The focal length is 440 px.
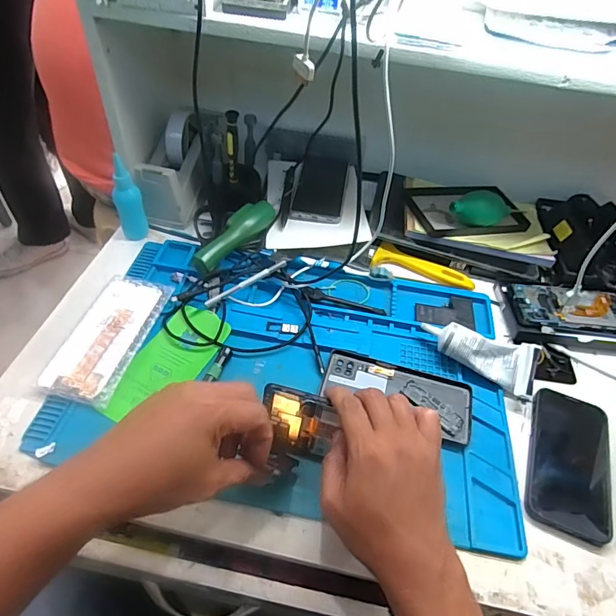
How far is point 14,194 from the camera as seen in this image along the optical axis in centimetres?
143.0

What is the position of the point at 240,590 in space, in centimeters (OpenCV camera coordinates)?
(-5.8, 24.3, 37.5)

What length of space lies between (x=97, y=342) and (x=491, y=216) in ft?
1.757

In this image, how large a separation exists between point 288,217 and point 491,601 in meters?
0.493

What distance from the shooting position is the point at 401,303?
1.877ft

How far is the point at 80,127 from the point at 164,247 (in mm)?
597

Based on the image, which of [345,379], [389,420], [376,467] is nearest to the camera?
[376,467]

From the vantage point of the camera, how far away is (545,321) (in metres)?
0.559

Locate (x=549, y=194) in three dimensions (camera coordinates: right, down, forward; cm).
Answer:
(39.8, -18.6, 71.9)

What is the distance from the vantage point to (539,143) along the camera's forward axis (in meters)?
0.702

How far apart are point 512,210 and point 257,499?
552mm

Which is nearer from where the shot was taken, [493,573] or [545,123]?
[493,573]

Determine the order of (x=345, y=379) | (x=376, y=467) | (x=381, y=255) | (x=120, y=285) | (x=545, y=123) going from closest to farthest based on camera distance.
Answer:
(x=376, y=467), (x=345, y=379), (x=120, y=285), (x=381, y=255), (x=545, y=123)

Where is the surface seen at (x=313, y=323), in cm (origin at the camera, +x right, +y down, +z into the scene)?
(0.7, 1.9, 53.5)

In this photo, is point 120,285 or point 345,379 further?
point 120,285

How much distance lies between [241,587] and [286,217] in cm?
44.8

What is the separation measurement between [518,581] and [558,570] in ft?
0.129

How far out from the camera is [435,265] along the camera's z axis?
619mm

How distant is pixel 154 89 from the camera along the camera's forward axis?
0.609 m

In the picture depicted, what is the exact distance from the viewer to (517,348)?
0.503 meters

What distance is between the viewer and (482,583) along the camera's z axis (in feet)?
1.226

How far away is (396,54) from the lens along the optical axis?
0.438 meters
